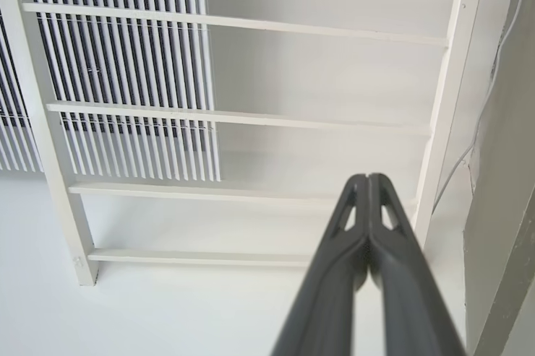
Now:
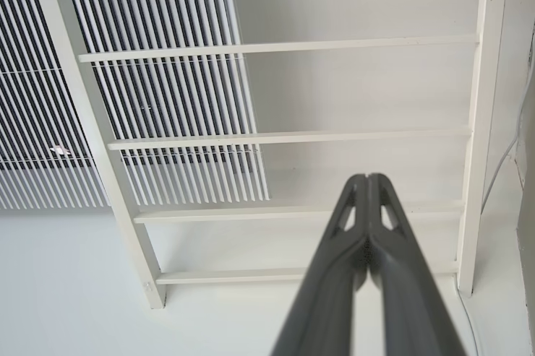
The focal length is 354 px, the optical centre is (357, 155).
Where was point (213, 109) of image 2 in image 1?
[169, 79]
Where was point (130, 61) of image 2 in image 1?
[81, 16]
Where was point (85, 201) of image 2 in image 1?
[15, 163]
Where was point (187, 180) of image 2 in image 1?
[132, 152]
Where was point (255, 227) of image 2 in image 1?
[203, 208]
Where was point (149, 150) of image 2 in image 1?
[92, 116]
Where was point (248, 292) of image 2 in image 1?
[188, 274]
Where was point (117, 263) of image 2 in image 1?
[45, 235]
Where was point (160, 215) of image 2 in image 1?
[99, 186]
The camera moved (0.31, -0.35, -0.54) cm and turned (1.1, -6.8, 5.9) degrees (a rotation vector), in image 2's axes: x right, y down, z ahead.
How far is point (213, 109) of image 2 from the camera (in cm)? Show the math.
Match in image 1: (169, 79)
Lens distortion: small
Corrected for the turn = (169, 79) rotated by (-1.1, 6.8, -5.9) degrees = (214, 106)
Disparity in y = 106 − 109 = -3 px, too small to triangulate
Depth by eye ≈ 79.5 cm
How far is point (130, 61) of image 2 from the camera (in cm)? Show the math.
Match in image 1: (81, 16)
Lens distortion: too large to triangulate
Depth by eye ≈ 75.0 cm
